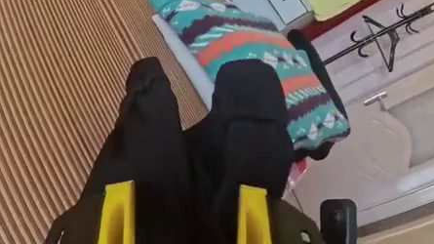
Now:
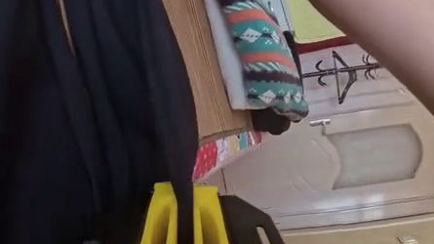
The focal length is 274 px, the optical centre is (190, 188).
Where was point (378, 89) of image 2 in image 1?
[426, 40]
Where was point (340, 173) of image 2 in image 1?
[413, 147]
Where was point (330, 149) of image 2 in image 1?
[394, 125]
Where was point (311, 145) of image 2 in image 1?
[374, 126]
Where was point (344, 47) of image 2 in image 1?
[373, 7]
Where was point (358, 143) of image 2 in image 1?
[423, 109]
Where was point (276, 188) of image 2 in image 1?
[350, 182]
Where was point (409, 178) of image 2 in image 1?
out of view
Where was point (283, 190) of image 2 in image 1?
[357, 182]
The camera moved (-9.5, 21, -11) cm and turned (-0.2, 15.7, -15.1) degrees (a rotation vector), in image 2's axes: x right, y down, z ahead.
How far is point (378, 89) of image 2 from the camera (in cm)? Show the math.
In image 1: (426, 40)
Lens distortion: too large to triangulate
Depth ≈ 194.4 cm
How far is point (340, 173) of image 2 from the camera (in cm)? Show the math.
In image 1: (413, 147)
Lens distortion: too large to triangulate
Depth ≈ 227.3 cm
